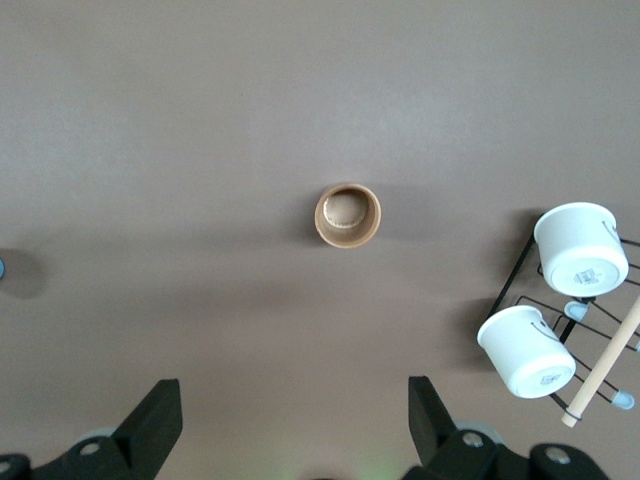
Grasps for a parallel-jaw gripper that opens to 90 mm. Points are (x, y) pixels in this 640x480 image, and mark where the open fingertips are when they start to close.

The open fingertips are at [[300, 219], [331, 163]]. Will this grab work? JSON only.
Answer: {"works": false, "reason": "slips"}

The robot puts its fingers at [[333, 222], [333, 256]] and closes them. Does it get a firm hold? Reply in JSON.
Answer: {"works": true}

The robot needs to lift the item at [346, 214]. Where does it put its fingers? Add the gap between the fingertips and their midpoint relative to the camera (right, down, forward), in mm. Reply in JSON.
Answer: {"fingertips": [[343, 250], [378, 190]], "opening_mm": 90, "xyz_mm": [50, -27, 504]}

